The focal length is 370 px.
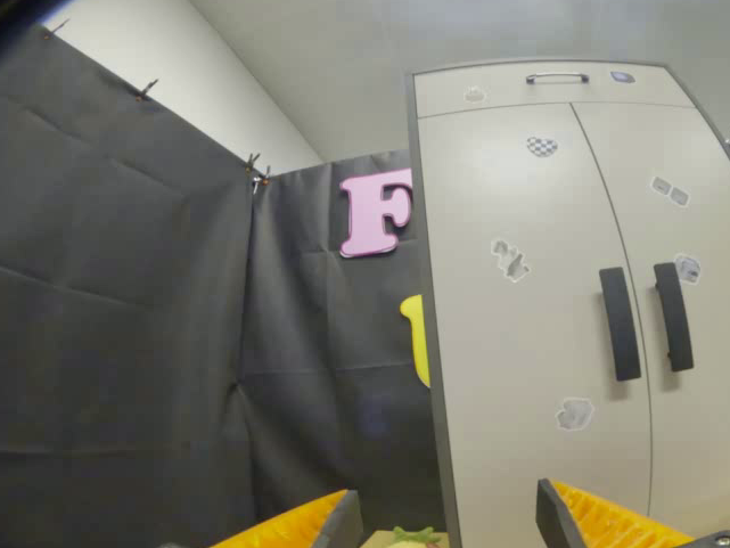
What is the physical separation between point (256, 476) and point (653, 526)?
129.7 centimetres

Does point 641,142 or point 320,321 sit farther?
point 320,321

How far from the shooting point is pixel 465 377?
0.48 m

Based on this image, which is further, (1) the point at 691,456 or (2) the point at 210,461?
(2) the point at 210,461

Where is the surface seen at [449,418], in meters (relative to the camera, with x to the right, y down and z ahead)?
(0.113, 0.232, 0.468)

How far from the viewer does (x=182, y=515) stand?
2.339 ft

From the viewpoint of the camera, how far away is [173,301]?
100.4 cm

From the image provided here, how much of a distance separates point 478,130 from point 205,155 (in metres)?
1.07

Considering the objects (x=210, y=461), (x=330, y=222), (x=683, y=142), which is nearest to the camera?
(x=683, y=142)

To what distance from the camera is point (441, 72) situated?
697 millimetres

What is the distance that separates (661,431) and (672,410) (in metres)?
0.04

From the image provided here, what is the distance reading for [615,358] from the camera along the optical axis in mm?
397

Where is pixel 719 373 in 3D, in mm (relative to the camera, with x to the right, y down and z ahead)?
(529, 159, 336)

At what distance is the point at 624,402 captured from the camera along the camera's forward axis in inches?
15.06

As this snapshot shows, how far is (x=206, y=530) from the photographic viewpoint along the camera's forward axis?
749 mm

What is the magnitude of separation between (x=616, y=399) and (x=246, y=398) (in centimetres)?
111.3

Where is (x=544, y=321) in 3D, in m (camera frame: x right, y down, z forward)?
(0.252, 0.074, 0.463)

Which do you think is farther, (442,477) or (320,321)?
(320,321)

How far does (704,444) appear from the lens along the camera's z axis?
1.003ft

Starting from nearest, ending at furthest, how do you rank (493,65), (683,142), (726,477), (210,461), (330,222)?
(726,477) → (683,142) → (493,65) → (210,461) → (330,222)

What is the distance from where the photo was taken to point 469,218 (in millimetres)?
553

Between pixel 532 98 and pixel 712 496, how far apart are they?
0.90 metres

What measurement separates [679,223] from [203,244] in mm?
1303
